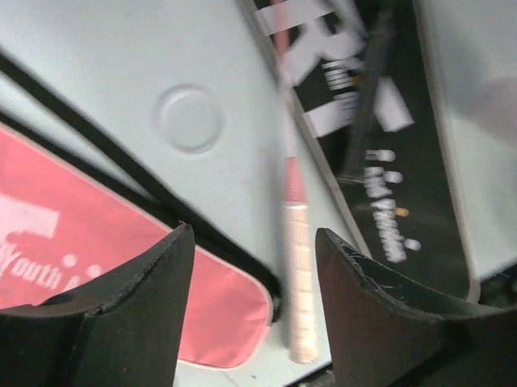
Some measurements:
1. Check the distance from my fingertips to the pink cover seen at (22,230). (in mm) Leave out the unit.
262
